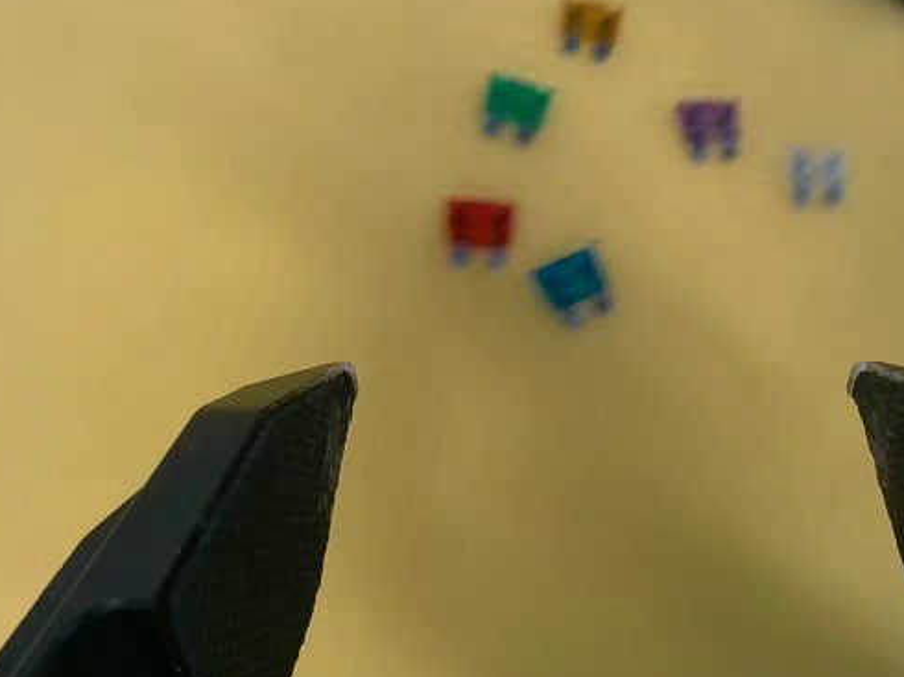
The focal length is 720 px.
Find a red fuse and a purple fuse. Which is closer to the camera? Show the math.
Red fuse: pixel (480, 222), depth ≈ 19.3 cm
Purple fuse: pixel (709, 120), depth ≈ 21.3 cm
Depths: 19.3 < 21.3
Answer: red fuse
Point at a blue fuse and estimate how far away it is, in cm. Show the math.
Pixel: (574, 285)
Opposite edges: (549, 300), (603, 277)
Span in pixels = √((603 - 549)² + (300 - 277)²) = 59 px
Actual span ≈ 1.6 cm
Depth = focal length · actual span / span in pixels = 720 · 1.6 / 59 = 19.5 cm
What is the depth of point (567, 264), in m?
0.194
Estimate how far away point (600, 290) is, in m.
0.194
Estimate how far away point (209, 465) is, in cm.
6.6
